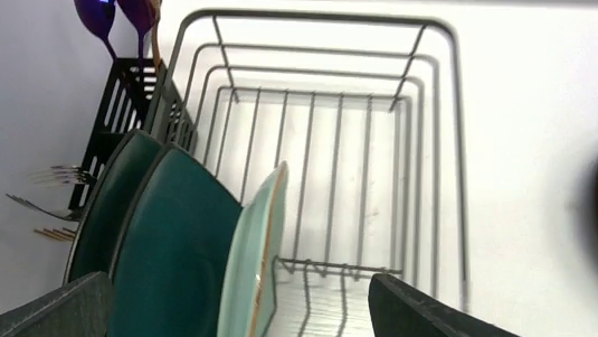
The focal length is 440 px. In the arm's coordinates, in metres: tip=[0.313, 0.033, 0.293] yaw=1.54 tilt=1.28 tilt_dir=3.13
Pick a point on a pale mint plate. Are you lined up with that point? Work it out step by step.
Pale mint plate: at (255, 281)
Spot straight below the gripper: (259, 326)
Gap right in the picture ≈ -0.003 m
Gap up in the picture ≈ 0.023 m
Picture right, in the arm's axes = (cos(yaw), sin(yaw)) = (cos(1.54), sin(1.54)) = (0.031, 1.000)
Picture up, in the arm's axes = (-sin(yaw), cos(yaw)) = (-1.000, 0.031)
Move = gap right * picture right + gap up * picture up = -0.003 * (0.031, 1.000) + 0.023 * (-1.000, 0.031) = (-0.023, -0.002) m
New position = tip + move = (0.313, 0.033) + (-0.023, -0.002) = (0.290, 0.031) m
Distance to move = sqrt((-0.023)^2 + (-0.002)^2) = 0.023 m
Lined up (within 0.02 m)? 0.023 >= 0.02, so no
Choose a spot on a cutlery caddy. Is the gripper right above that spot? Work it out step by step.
Cutlery caddy: at (132, 91)
Spot straight below the gripper: (259, 326)
Gap right in the picture ≈ -0.126 m
Gap up in the picture ≈ 0.235 m
Picture right, in the arm's axes = (cos(yaw), sin(yaw)) = (cos(1.54), sin(1.54)) = (0.031, 1.000)
Picture up, in the arm's axes = (-sin(yaw), cos(yaw)) = (-1.000, 0.031)
Move = gap right * picture right + gap up * picture up = -0.126 * (0.031, 1.000) + 0.235 * (-1.000, 0.031) = (-0.239, -0.119) m
New position = tip + move = (0.313, 0.033) + (-0.239, -0.119) = (0.074, -0.086) m
Distance to move = sqrt((-0.239)^2 + (-0.119)^2) = 0.267 m
Lined up (within 0.02 m)? 0.267 >= 0.02, so no
